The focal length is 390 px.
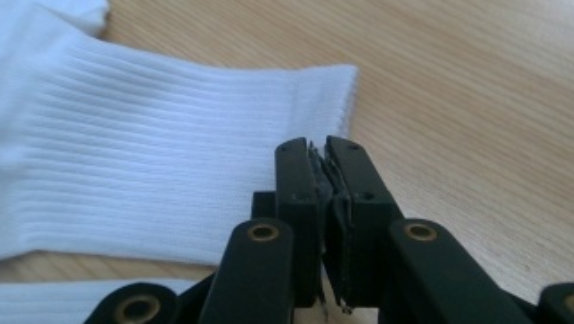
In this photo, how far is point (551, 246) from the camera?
0.376 feet

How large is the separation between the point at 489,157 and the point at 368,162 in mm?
60

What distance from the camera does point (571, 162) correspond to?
4.85 inches

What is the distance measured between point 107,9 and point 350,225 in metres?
0.152

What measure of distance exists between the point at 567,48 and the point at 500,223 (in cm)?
7.3

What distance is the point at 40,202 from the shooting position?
124 mm

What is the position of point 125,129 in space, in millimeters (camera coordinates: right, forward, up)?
(-57, 135, 12)

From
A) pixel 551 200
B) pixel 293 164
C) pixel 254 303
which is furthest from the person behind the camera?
pixel 551 200

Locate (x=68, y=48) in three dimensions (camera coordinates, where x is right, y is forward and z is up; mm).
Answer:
(-86, 149, 45)

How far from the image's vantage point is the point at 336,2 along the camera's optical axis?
0.157 metres

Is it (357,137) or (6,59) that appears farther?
(6,59)

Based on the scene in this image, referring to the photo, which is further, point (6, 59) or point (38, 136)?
point (6, 59)

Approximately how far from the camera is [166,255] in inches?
4.22

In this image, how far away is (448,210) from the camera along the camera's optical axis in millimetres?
121

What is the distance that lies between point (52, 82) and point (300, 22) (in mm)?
97

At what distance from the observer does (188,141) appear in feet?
0.430

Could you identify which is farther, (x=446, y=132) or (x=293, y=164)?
(x=446, y=132)

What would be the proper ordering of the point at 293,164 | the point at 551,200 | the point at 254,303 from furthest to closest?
the point at 551,200, the point at 293,164, the point at 254,303

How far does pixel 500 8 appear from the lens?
0.487ft

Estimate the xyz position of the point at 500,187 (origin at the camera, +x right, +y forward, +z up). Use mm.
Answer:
(67, 122, -8)

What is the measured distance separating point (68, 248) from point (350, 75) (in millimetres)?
109

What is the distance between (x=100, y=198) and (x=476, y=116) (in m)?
0.127

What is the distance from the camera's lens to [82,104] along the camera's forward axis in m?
0.139
